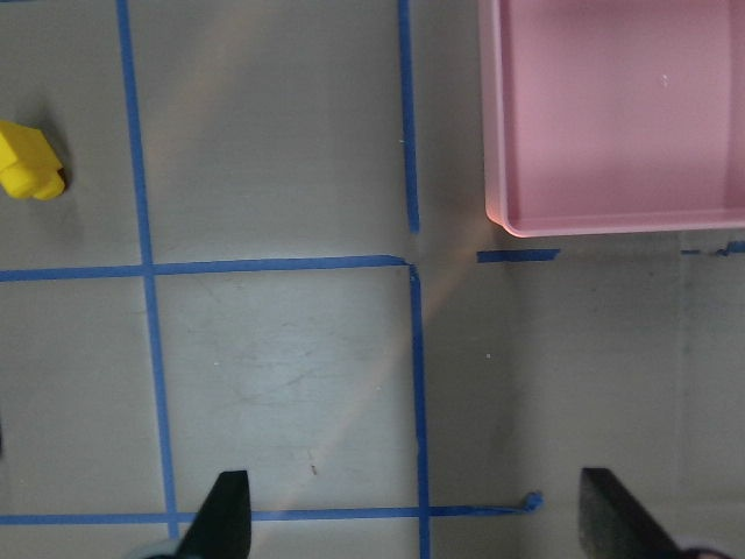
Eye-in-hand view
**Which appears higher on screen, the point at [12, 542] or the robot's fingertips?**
The robot's fingertips.

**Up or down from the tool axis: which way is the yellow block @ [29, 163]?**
Up.

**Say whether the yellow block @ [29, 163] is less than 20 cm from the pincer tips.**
No.

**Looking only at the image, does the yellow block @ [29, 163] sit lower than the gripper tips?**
No.

